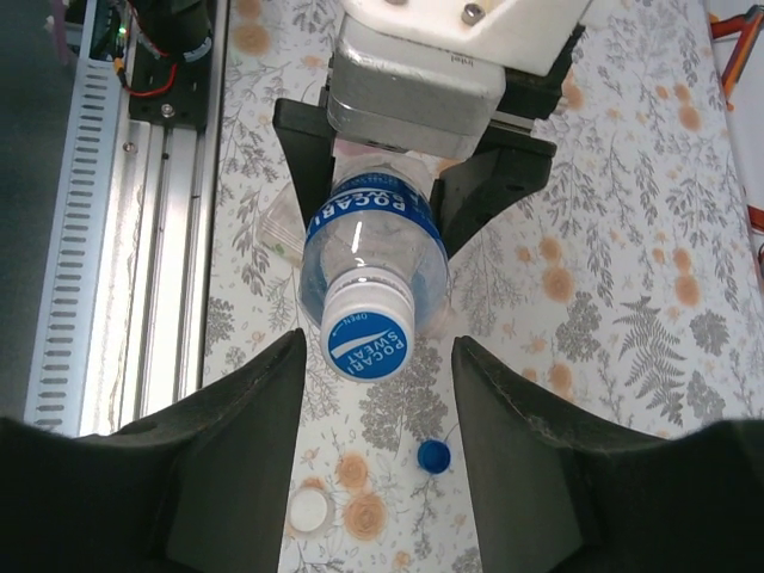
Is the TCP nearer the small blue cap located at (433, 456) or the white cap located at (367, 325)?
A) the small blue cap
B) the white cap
B
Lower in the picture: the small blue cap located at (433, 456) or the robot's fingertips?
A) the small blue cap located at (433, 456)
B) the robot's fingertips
A
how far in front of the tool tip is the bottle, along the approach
3.1 centimeters
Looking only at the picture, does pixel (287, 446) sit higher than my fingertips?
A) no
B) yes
A
